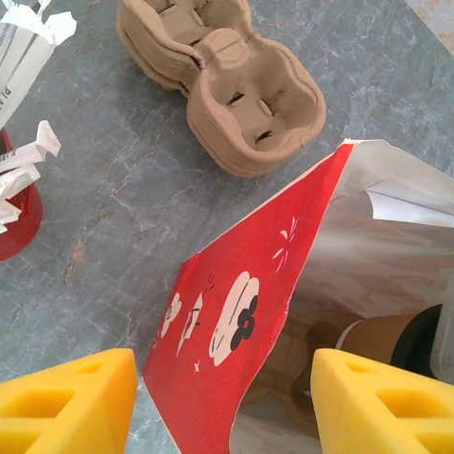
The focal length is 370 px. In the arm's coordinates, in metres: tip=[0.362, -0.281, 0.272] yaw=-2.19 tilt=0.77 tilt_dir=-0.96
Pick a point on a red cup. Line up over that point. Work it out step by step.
Red cup: pixel (9, 243)
Spot straight below the gripper: (140, 340)
Offset right in the picture ≈ -0.109 m
Offset up in the picture ≈ 0.077 m
Picture right, in the arm's axes = (cos(yaw), sin(yaw)) = (cos(-2.19), sin(-2.19)) = (-0.580, -0.814)
Picture up, in the arm's axes = (-sin(yaw), cos(yaw)) = (0.814, -0.580)
Move = offset right × picture right + offset up × picture up = -0.109 × (-0.580, -0.814) + 0.077 × (0.814, -0.580) = (0.126, 0.044) m
Target = tip + move = (0.362, -0.281) + (0.126, 0.044) = (0.488, -0.237) m
Distance to move = √(0.126² + 0.044²) = 0.133 m
Already lined up (within 0.02 m)? 0.133 ≥ 0.02, so no
